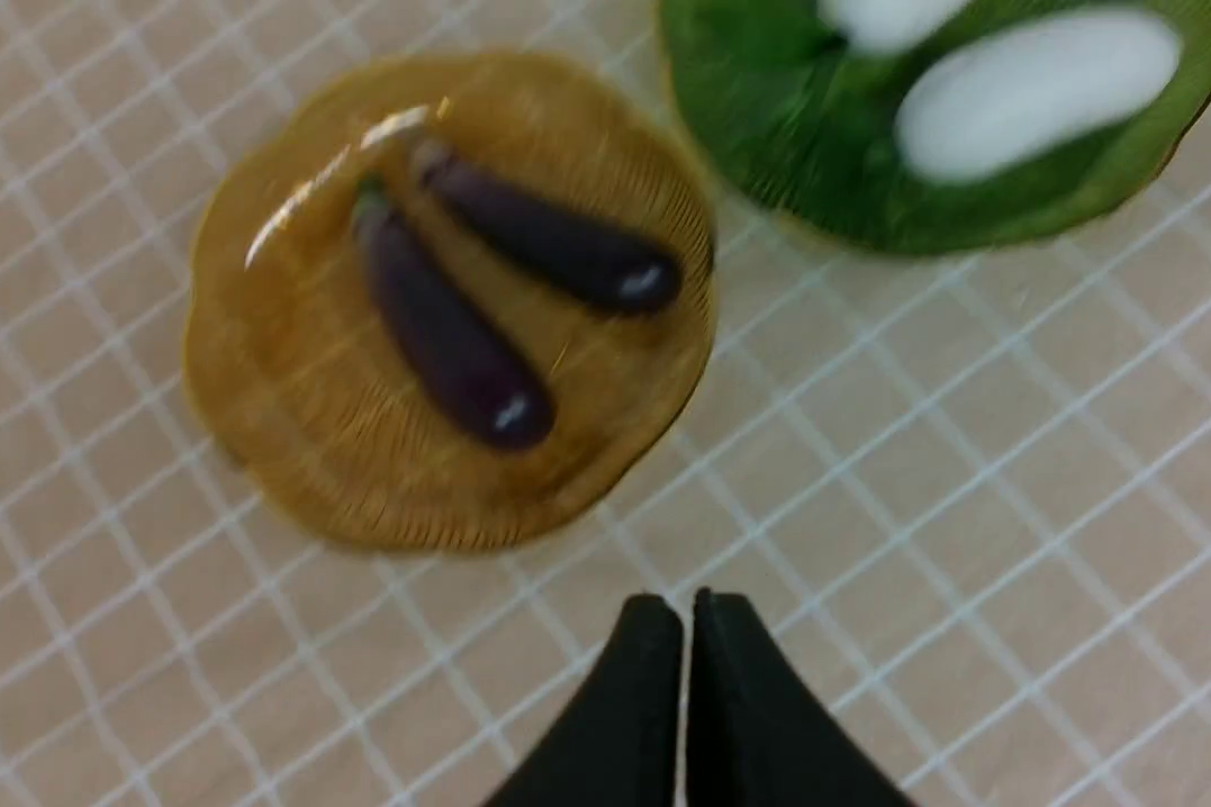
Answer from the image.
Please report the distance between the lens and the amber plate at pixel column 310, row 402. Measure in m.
0.483 metres
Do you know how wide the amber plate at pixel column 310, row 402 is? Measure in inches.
9.2 inches
